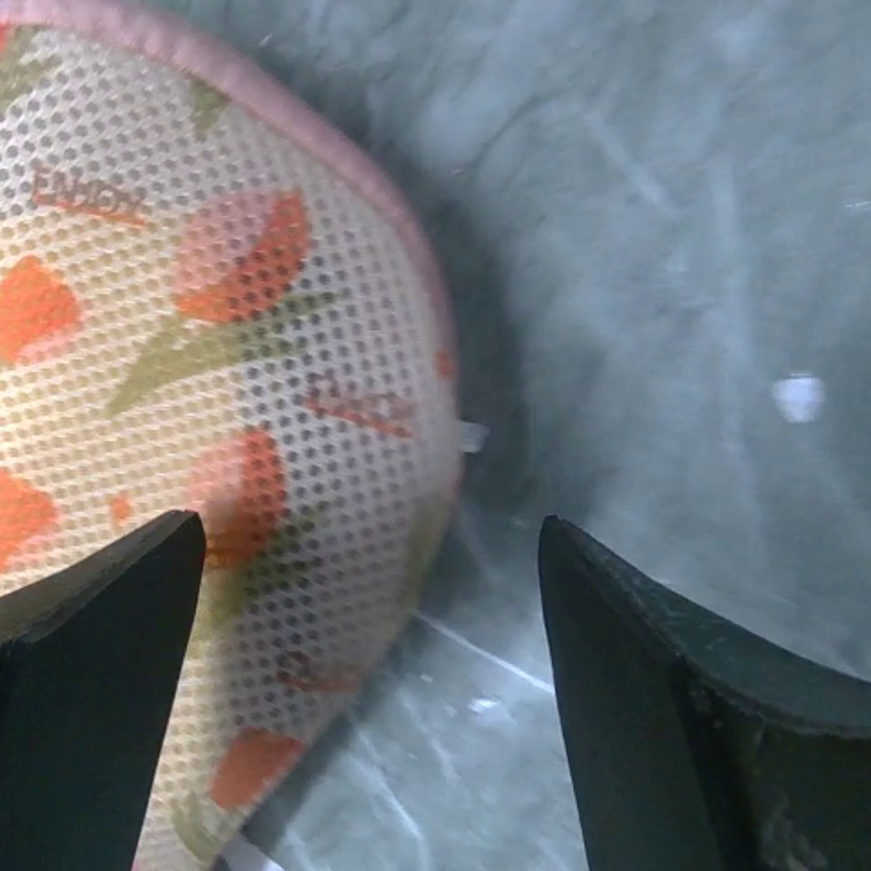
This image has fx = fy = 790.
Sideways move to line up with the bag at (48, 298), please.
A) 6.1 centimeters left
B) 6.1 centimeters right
A)
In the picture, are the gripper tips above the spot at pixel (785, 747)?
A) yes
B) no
A)
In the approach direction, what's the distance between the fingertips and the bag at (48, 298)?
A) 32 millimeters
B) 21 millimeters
A)
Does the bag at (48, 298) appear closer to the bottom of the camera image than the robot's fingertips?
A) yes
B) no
B)
